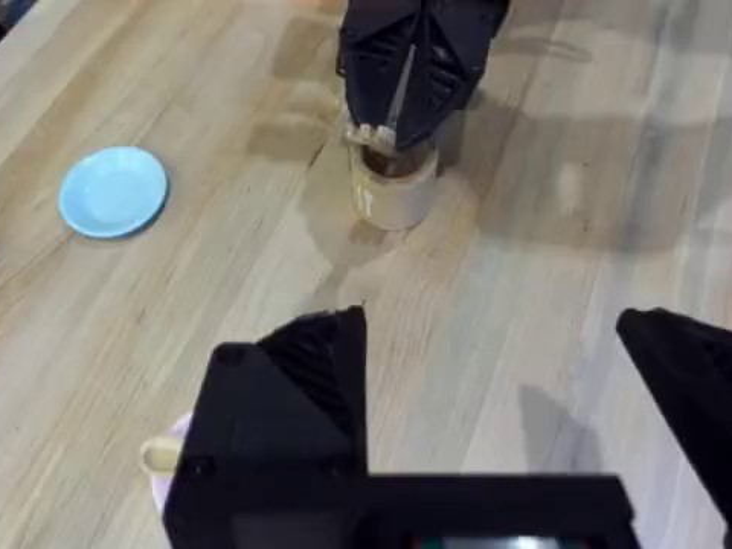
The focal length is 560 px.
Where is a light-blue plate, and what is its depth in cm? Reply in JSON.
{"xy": [116, 183], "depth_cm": 42.5}
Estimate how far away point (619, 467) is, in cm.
33.7
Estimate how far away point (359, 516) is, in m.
0.095
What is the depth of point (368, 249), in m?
0.402
